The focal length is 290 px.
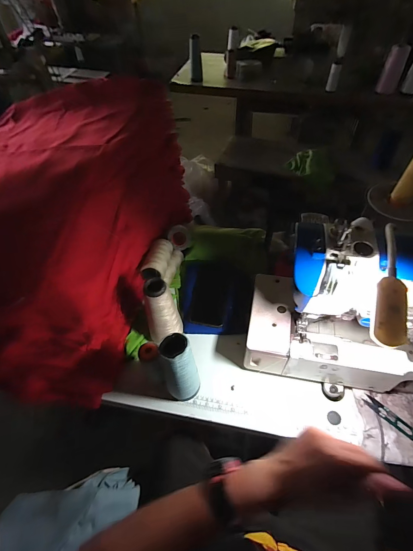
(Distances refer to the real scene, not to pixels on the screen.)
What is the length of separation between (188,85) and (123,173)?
1295mm

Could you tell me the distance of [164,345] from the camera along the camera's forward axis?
44.7cm

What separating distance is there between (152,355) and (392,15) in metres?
2.078

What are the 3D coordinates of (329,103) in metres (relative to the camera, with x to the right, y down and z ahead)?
(0.696, -0.960, 1.713)

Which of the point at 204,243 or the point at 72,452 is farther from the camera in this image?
the point at 72,452

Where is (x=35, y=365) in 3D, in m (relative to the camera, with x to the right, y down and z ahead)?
(-0.306, 0.165, 0.518)

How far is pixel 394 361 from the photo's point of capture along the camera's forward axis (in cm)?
48.9

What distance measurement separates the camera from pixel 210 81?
1.619 m

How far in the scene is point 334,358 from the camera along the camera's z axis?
49.0 centimetres

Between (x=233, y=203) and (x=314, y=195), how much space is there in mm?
528

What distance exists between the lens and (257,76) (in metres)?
1.572

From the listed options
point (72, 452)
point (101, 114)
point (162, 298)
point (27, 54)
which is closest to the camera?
point (162, 298)

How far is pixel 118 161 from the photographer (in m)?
0.564

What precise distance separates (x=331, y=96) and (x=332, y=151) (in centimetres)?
27.7

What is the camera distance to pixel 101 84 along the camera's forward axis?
0.794 metres

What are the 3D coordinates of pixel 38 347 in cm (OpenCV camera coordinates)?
(-28.2, 12.3, 48.8)

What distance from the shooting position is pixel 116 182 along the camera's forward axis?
560 mm

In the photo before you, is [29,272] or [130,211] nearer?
[29,272]

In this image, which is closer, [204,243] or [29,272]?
[29,272]

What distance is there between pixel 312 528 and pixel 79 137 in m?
0.852

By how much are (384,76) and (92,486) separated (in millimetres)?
1922

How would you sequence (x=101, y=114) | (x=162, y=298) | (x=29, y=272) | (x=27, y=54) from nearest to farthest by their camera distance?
(x=29, y=272) → (x=162, y=298) → (x=101, y=114) → (x=27, y=54)

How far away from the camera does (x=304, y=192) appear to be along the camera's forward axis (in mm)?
1908
